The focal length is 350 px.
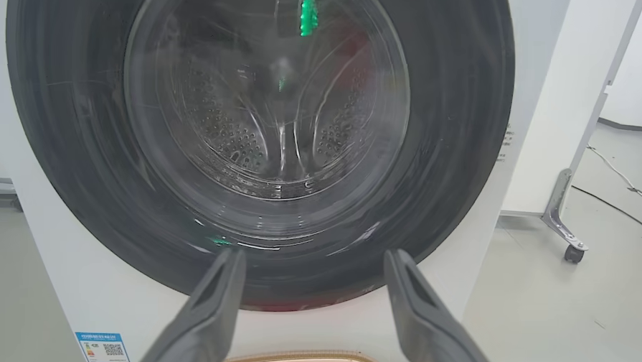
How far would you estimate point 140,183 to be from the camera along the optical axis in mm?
393

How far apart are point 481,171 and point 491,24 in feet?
0.456

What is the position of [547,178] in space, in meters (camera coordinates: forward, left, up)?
(1.057, -0.685, 0.007)

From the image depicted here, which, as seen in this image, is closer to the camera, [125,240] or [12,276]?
[125,240]

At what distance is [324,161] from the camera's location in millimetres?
438

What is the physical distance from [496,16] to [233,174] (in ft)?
1.053

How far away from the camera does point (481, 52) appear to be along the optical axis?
1.061 feet

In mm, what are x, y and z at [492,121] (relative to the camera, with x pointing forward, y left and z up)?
(344, -167, 57)

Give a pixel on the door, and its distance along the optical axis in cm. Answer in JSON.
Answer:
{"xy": [77, 129], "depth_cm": 34.5}

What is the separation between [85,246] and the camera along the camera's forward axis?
0.420 metres

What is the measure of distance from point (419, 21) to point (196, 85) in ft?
0.787

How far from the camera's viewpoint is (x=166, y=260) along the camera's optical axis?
0.409 metres

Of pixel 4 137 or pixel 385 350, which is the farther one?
pixel 385 350

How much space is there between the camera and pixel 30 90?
310 millimetres

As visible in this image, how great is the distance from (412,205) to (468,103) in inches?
4.66

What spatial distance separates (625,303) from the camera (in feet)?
2.710

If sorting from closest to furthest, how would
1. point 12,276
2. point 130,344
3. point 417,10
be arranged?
point 417,10, point 130,344, point 12,276

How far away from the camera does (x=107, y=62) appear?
342 mm
